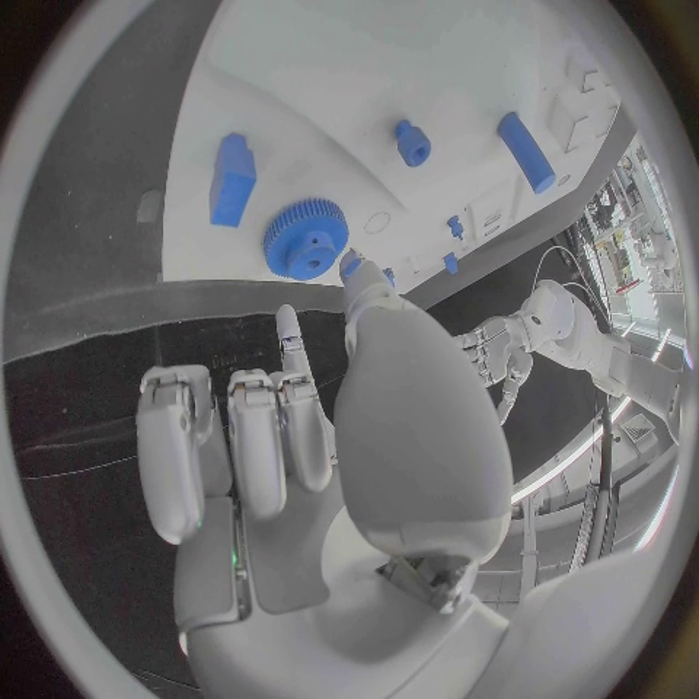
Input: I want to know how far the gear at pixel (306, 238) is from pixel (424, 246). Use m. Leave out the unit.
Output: 0.17
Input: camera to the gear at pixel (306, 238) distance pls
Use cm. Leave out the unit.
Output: 11
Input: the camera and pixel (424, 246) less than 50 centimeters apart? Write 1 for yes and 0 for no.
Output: 1
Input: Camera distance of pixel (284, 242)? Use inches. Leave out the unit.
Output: 4
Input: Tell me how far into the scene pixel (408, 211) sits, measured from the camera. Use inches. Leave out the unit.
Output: 6
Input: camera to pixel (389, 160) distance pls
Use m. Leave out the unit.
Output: 0.08
